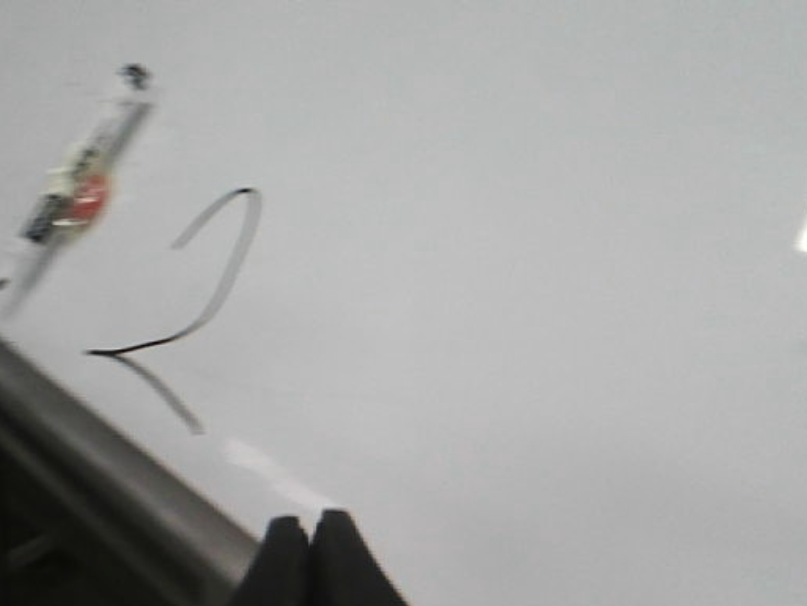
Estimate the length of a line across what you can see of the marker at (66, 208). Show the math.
True size: about 13.9 cm
Edges: (22, 287), (144, 70)
Size in the image = sqrt((144 - 22)^2 + (287 - 70)^2) = 249 px
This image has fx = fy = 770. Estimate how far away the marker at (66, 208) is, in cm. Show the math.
Distance = focal length * true size / size in the image = 770 * 13.9 / 249 = 43.0 cm
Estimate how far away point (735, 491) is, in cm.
23.3
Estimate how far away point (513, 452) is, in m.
0.266
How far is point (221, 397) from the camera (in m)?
0.337
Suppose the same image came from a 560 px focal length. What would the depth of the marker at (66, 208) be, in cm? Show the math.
Distance = focal length * true size / size in the image = 560 * 13.9 / 249 = 31.3 cm
